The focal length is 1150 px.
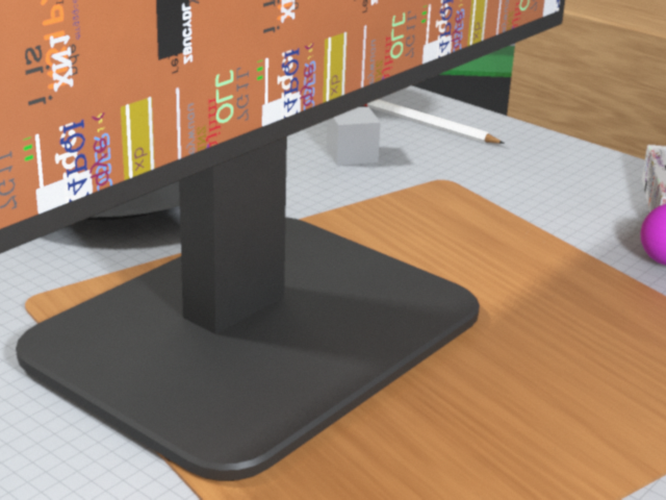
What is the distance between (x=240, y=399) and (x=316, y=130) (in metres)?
0.384

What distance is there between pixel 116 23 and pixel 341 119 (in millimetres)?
380

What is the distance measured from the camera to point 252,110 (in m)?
0.565

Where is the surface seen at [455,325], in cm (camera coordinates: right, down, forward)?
(6.7, 4.2, 63.5)

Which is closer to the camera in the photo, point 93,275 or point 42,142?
point 42,142

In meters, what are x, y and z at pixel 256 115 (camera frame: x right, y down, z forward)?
(-0.038, -0.066, 0.569)

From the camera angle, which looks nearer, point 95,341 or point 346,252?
point 95,341

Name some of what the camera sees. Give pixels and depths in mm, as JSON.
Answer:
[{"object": "monitor", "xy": [155, 116], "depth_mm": 515}, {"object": "cube", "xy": [354, 136], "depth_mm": 844}, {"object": "pencil", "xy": [433, 122], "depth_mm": 920}]

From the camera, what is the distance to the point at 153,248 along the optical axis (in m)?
0.727

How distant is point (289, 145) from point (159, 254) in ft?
0.646

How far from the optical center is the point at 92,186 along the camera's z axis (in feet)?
1.637

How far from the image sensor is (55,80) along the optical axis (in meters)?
0.465

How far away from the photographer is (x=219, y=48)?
532 millimetres

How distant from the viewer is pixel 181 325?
624mm

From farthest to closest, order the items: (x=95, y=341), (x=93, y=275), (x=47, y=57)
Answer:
1. (x=93, y=275)
2. (x=95, y=341)
3. (x=47, y=57)

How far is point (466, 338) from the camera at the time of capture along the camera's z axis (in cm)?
64.2

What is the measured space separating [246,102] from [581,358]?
231mm

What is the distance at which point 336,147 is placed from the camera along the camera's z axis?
2.781 feet
